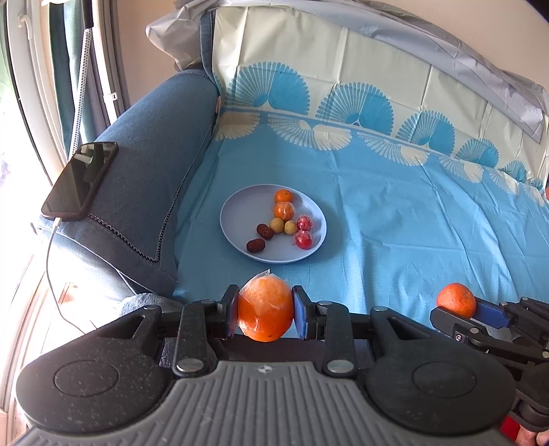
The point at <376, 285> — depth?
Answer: 0.424 m
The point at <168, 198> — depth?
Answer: 0.433 m
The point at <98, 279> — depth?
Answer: 0.309 m
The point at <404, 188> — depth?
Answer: 0.628 m
